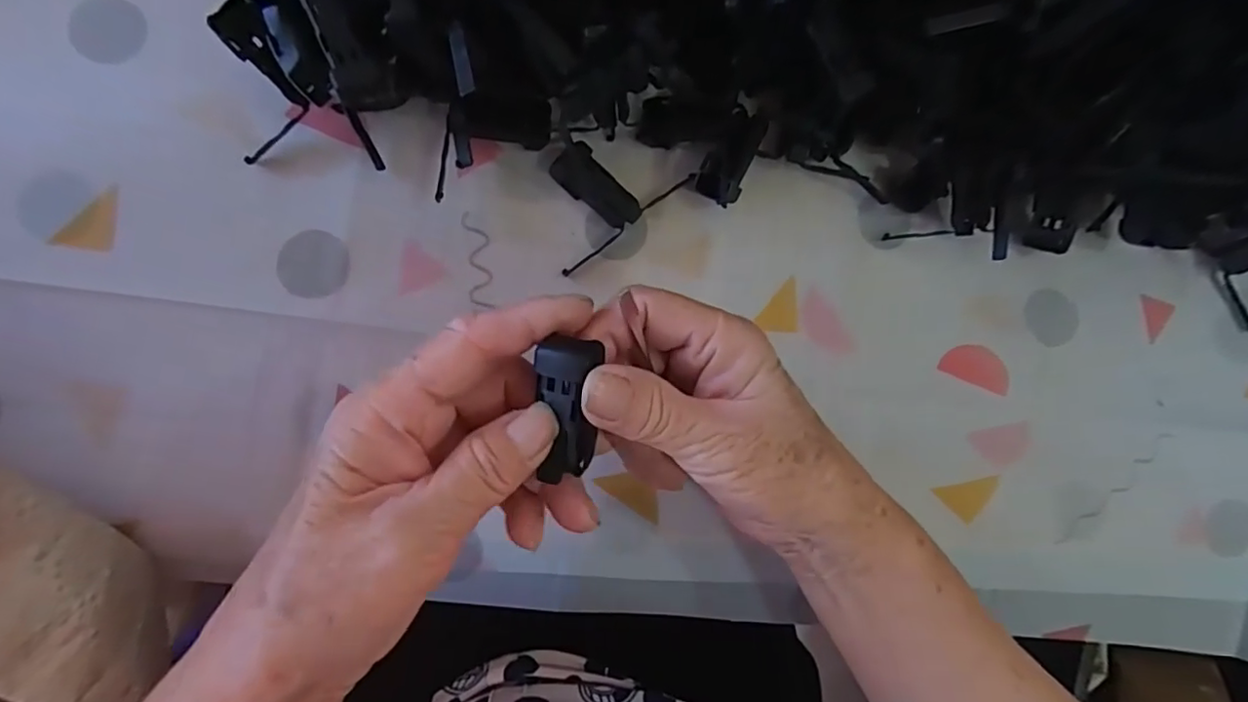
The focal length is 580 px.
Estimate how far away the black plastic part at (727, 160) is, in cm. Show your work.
Edge pixels: (758, 113), (718, 204)
Actual size ≈ 5.0 cm
Apparent size = √((758 − 718)² + (204 − 113)²) = 99 px
Distance = focal length × actual size ÷ apparent size = 580 × 5.0 ÷ 99 = 29.3 cm
